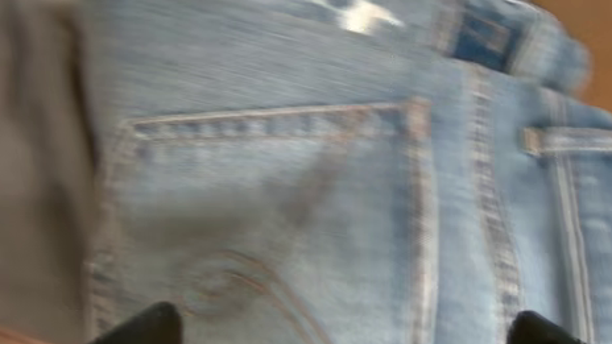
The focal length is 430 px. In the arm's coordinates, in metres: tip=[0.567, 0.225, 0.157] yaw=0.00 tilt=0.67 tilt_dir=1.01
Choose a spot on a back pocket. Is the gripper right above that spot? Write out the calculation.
Back pocket: pixel (269, 231)
Going straight down, the gripper lands at: (270, 279)
Gap right in the picture ≈ -0.001 m
Gap up in the picture ≈ 0.018 m
Picture right, in the arm's axes = (cos(yaw), sin(yaw)) = (cos(0.00), sin(0.00)) = (1.000, 0.000)
Picture up, in the arm's axes = (-sin(yaw), cos(yaw)) = (0.000, 1.000)
Move = gap right × picture right + gap up × picture up = -0.001 × (1.000, 0.000) + 0.018 × (0.000, 1.000) = (-0.001, 0.018) m
New position = tip + move = (0.567, 0.225) + (-0.001, 0.018) = (0.566, 0.243) m
Length of the move = √((-0.001)² + 0.018²) = 0.018 m
Lined up (within 0.02 m)? 0.018 < 0.02, so yes
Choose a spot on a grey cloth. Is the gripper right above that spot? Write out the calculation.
Grey cloth: pixel (8, 168)
Going straight down, the gripper lands at: (270, 279)
Gap right in the picture ≈ -0.100 m
Gap up in the picture ≈ 0.042 m
Picture right, in the arm's axes = (cos(yaw), sin(yaw)) = (cos(0.00), sin(0.00)) = (1.000, 0.000)
Picture up, in the arm's axes = (-sin(yaw), cos(yaw)) = (0.000, 1.000)
Move = gap right × picture right + gap up × picture up = -0.100 × (1.000, 0.000) + 0.042 × (0.000, 1.000) = (-0.100, 0.042) m
New position = tip + move = (0.567, 0.225) + (-0.100, 0.042) = (0.467, 0.267) m
Length of the move = √((-0.100)² + 0.042²) = 0.108 m
Lined up (within 0.02 m)? 0.108 ≥ 0.02, so no
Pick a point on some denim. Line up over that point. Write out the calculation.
Denim: pixel (371, 193)
Going straight down, the gripper lands at: (270, 279)
Gap right in the picture ≈ 0.039 m
Gap up in the picture ≈ 0.034 m
Picture right, in the arm's axes = (cos(yaw), sin(yaw)) = (cos(0.00), sin(0.00)) = (1.000, 0.000)
Picture up, in the arm's axes = (-sin(yaw), cos(yaw)) = (0.000, 1.000)
Move = gap right × picture right + gap up × picture up = 0.039 × (1.000, 0.000) + 0.034 × (0.000, 1.000) = (0.039, 0.034) m
New position = tip + move = (0.567, 0.225) + (0.039, 0.034) = (0.606, 0.259) m
Length of the move = √(0.039² + 0.034²) = 0.052 m
Already lined up (within 0.02 m)? 0.052 ≥ 0.02, so no
